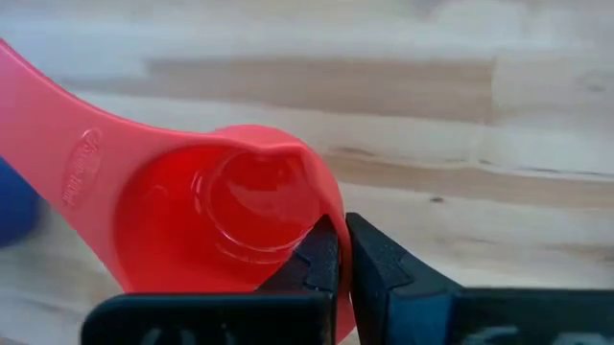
Q1. How far is the surface at (x=428, y=175) from where the picture was taken (m)?
A1. 0.191 m

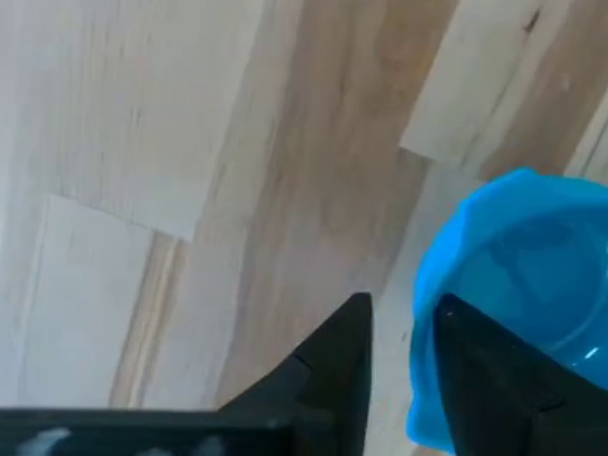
Q2. How far is the light blue cup at (x=584, y=311) from where the picture was taken (m)?
A2. 0.128 m

